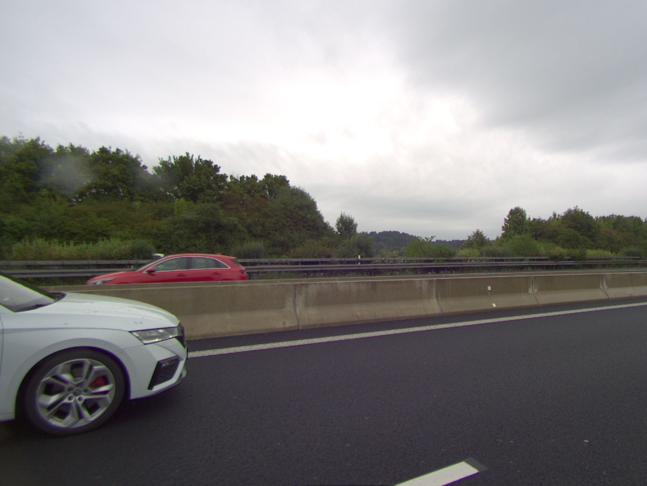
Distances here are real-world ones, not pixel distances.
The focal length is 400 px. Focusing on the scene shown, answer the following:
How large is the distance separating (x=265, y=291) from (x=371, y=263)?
19875 millimetres

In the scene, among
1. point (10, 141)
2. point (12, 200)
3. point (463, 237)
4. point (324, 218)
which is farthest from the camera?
point (463, 237)

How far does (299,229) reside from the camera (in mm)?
48419

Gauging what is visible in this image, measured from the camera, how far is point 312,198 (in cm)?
5593

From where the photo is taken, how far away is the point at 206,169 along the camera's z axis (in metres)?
50.2

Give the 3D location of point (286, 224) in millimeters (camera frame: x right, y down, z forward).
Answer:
(-4486, -2232, 49920)

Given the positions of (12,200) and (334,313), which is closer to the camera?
(334,313)

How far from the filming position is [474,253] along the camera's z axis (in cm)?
3276

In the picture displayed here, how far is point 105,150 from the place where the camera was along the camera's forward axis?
4622 cm

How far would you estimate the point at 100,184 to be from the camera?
43984mm

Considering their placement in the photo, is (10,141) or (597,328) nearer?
(597,328)

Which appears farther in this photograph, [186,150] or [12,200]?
[186,150]

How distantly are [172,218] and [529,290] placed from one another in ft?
124

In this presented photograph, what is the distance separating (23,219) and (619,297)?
43.4m

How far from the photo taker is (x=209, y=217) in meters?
42.0

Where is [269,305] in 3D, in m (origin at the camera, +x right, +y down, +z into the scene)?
(-0.96, 1.08, 7.26)

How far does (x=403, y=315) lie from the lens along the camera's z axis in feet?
27.6

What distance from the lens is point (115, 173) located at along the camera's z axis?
1740 inches

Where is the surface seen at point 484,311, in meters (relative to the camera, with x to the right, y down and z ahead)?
(3.76, 1.54, 9.05)

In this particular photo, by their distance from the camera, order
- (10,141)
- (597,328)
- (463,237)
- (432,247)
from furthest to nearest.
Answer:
(463,237) > (10,141) > (432,247) > (597,328)

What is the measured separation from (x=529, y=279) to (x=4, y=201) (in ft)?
147

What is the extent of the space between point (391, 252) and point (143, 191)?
3191 centimetres

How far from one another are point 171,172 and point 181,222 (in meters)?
11.2
